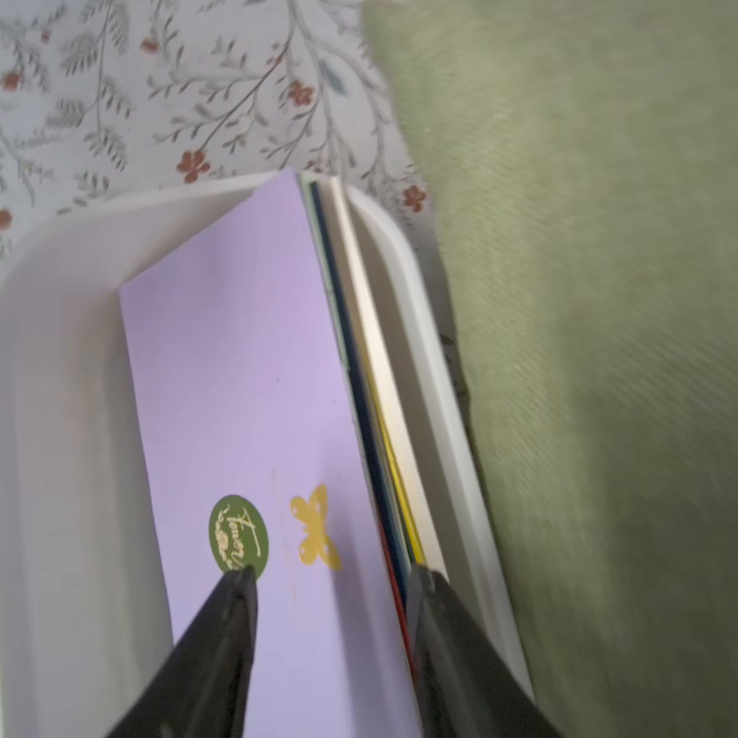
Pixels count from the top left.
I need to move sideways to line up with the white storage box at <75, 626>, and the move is 10 cm left.
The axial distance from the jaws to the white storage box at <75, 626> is 3 cm.
